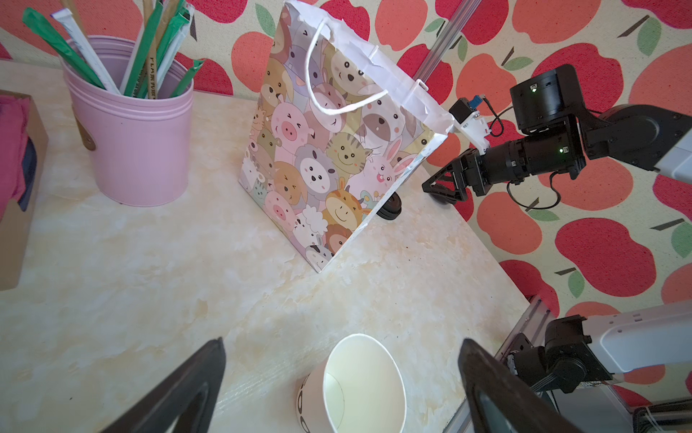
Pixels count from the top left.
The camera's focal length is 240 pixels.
point (420, 14) vs the bag at (318, 158), which is further away
Point (420, 14)
Which is farther away in this picture, point (182, 255) or the pot at (138, 150)?
Point (182, 255)
Check: point (218, 362) nearer than 0.05 metres to camera?
No
Report the depth value at point (599, 154).
0.296 metres
Using depth, how far is the pot at (138, 150) from the bag at (318, 158)?
0.200 metres
I'm checking: point (152, 271) further than 0.2 metres from the camera?
Yes
Give me the range from the camera to point (225, 302).
0.311 metres
How far back from the lens is point (614, 133)?
0.280 metres
